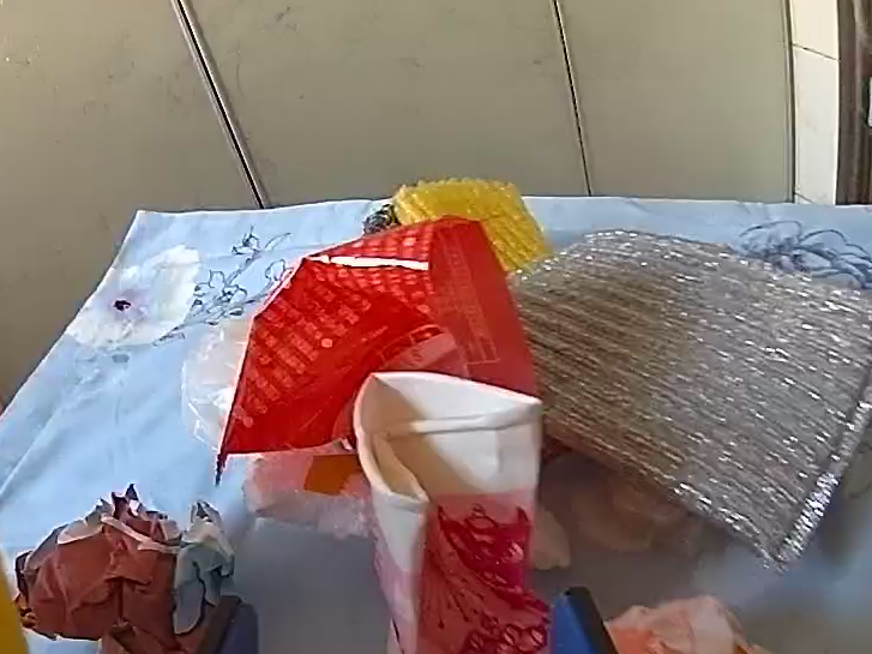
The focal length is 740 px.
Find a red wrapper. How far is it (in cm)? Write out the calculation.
Location: (415, 297)
Endpoints: (242, 365), (511, 299)
Span in pixels = √((511 - 242)² + (365 - 299)²) = 277 px
True span ≈ 6.8 cm
Distance from the camera = focal length × true span / span in pixels = 740 × 6.8 / 277 = 18.2 cm
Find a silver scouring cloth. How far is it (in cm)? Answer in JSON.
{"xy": [715, 378], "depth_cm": 19.4}
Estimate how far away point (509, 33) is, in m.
0.740
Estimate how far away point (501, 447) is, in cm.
15.9
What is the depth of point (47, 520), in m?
0.293
